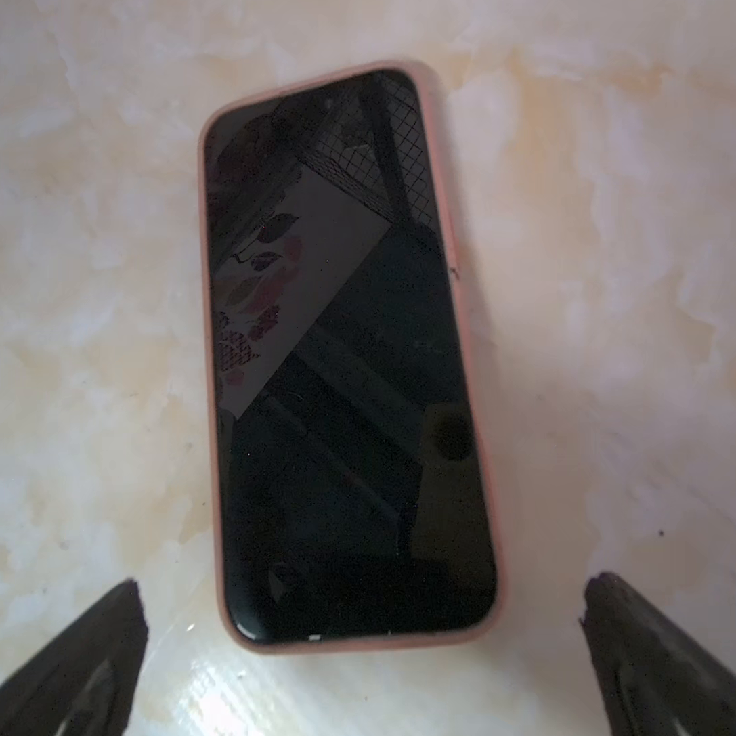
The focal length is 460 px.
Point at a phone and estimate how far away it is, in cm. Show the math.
Pixel: (349, 473)
Opposite edges: (308, 82), (364, 644)
Span in the image = √((364 - 308)² + (644 - 82)²) = 565 px
Real span ≈ 15.1 cm
Distance = focal length · real span / span in the image = 460 · 15.1 / 565 = 12.3 cm
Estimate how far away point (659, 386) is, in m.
0.118
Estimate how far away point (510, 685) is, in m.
0.111
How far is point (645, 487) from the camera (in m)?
0.114
